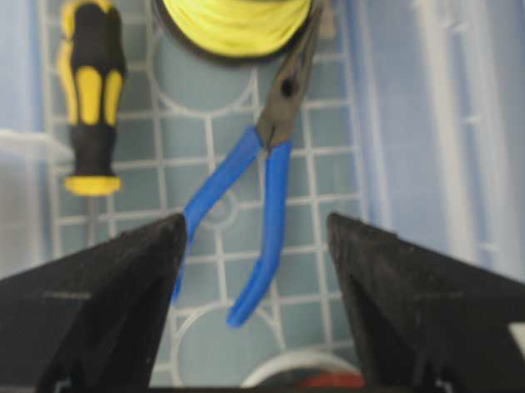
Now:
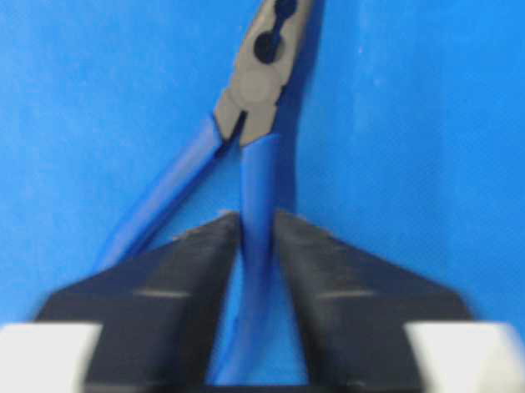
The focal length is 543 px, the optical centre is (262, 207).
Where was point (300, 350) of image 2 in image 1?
on the gripper
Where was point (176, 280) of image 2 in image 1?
on the gripper
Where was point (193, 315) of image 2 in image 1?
on the gripper
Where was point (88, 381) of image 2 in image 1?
on the gripper
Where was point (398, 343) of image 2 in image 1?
on the gripper
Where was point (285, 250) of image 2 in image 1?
on the gripper
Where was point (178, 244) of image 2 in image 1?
on the gripper
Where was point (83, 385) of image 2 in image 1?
on the gripper
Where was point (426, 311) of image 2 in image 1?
on the gripper
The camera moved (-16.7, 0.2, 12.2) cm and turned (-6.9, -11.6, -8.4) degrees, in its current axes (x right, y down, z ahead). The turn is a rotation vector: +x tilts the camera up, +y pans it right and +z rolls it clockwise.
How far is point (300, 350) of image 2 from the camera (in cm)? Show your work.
Match in image 1: it moves with the camera, so can't triangulate
Estimated depth ≈ 12.4 cm
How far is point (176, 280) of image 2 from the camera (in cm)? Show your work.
Match in image 1: it moves with the camera, so can't triangulate
Estimated depth ≈ 9.5 cm
